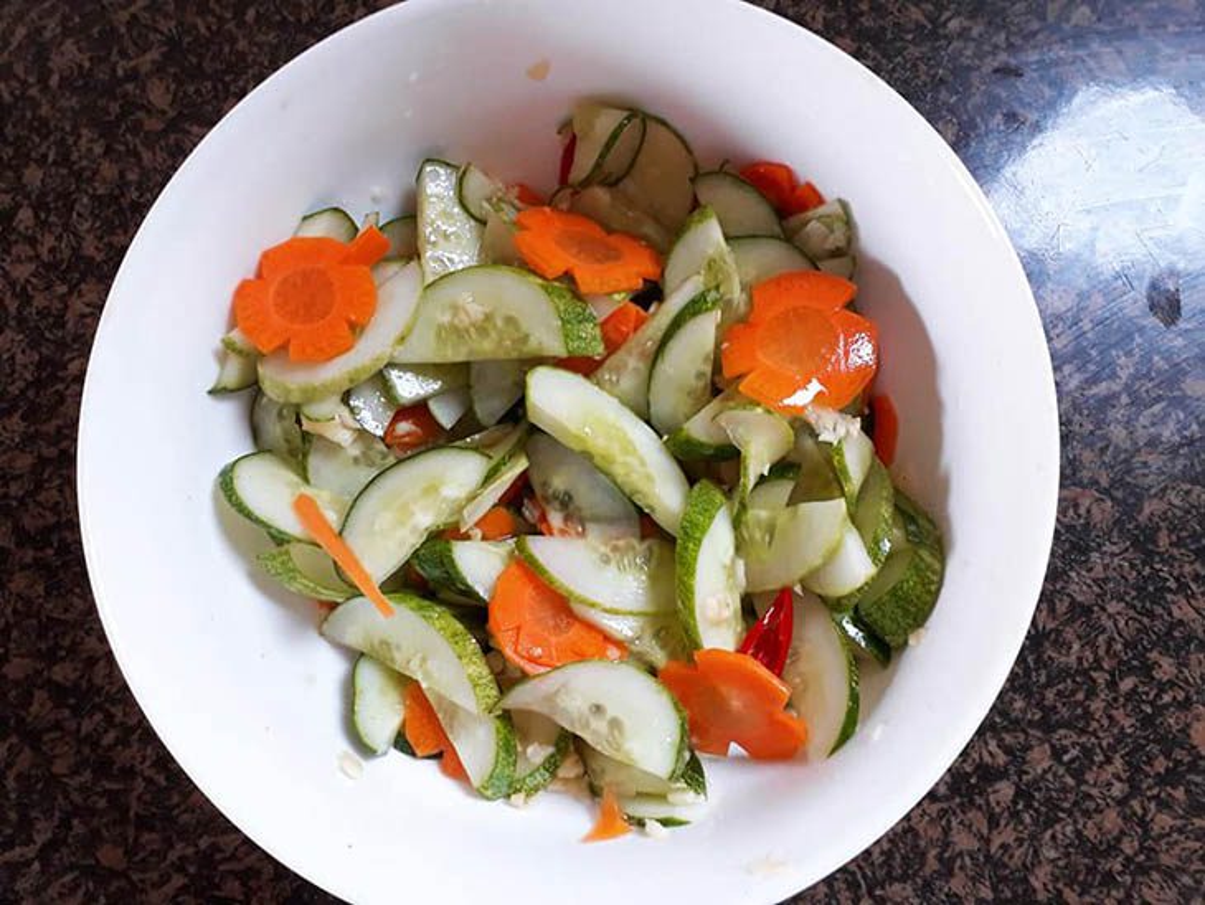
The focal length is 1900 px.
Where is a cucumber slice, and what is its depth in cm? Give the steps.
Location: (499, 319)
Edges: (415, 321), (595, 319)
Size in the image = √((595 − 415)² + (321 − 319)²) = 180 px
True size ≈ 4.0 cm
Distance from the camera = focal length × true size / size in the image = 1900 × 4.0 / 180 = 42.2 cm
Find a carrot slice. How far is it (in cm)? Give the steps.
Location: (735, 705)
Edges: (667, 663), (801, 745)
Size in the image = √((801 − 667)² + (745 − 663)²) = 157 px
True size ≈ 3.5 cm
Distance from the camera = focal length × true size / size in the image = 1900 × 3.5 / 157 = 42.4 cm
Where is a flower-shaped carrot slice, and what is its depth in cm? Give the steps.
Location: (311, 296)
Edges: (246, 334), (388, 246)
Size in the image = √((388 − 246)² + (334 − 246)²) = 167 px
True size ≈ 3.8 cm
Distance from the camera = focal length × true size / size in the image = 1900 × 3.8 / 167 = 43.2 cm
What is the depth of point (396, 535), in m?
0.42
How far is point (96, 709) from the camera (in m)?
0.48
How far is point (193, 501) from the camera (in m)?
0.43
